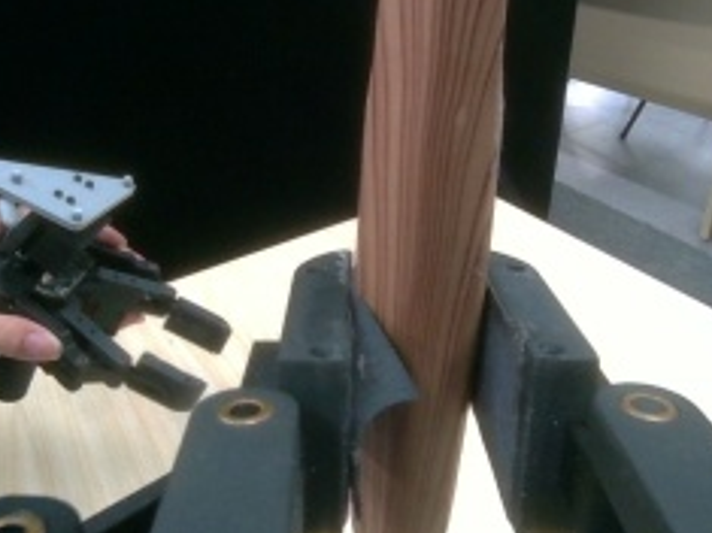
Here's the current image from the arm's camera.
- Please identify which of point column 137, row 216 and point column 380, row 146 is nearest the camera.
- point column 380, row 146
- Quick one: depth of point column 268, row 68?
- 1.24 metres
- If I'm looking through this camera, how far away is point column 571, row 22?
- 1.56 metres
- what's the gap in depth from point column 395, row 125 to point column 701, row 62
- 1.65 metres
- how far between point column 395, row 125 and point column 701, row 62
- 1.95 metres
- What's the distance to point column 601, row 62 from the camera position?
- 1.98 metres
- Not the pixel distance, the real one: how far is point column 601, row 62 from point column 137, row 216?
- 1.47 metres
